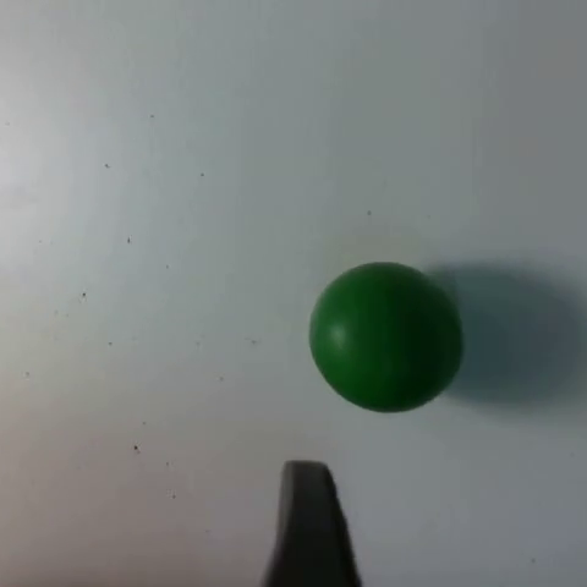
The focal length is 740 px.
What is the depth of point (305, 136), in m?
0.247
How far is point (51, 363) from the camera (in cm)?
30.6
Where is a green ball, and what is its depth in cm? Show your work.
Pixel: (385, 339)
Opposite edges: (332, 282), (441, 391)
Size in the image = √((441 − 332)² + (391 − 282)²) = 154 px
Real size ≈ 4.2 cm
Distance from the camera = focal length × real size / size in the image = 740 × 4.2 / 154 = 20.2 cm
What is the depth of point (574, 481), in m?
0.222
